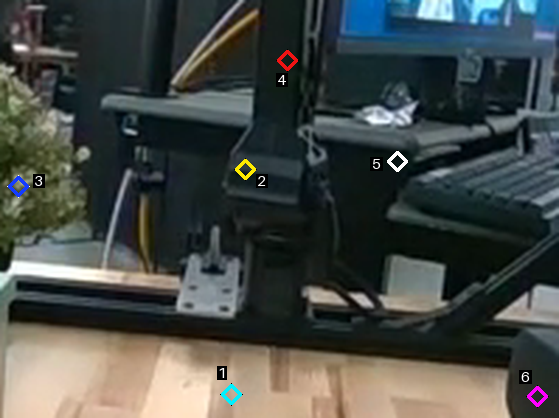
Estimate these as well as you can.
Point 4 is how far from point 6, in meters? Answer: 0.591 meters
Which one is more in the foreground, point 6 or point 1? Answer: point 6
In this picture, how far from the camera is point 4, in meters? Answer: 0.682 meters
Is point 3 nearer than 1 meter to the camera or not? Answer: yes
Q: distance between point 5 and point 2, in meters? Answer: 0.583 meters
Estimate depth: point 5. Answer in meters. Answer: 1.264 meters
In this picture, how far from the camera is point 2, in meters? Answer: 0.711 meters
